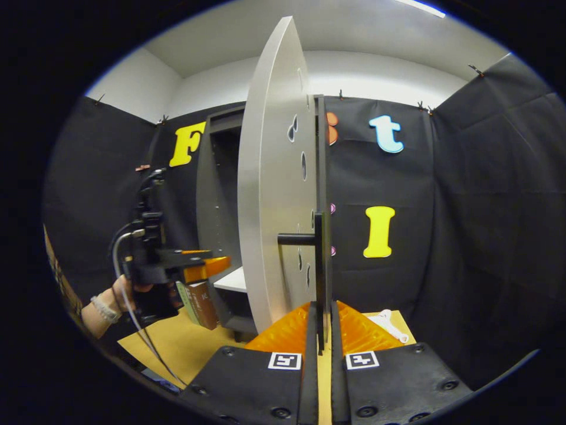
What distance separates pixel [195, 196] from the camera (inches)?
It's 40.6 inches away.
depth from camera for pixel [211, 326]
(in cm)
I'd say 68.4 centimetres.
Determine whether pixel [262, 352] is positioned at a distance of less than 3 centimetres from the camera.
No.
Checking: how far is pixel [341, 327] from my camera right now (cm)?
8.8 centimetres or so.
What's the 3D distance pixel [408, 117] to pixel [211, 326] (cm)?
Just about 163.8 centimetres.
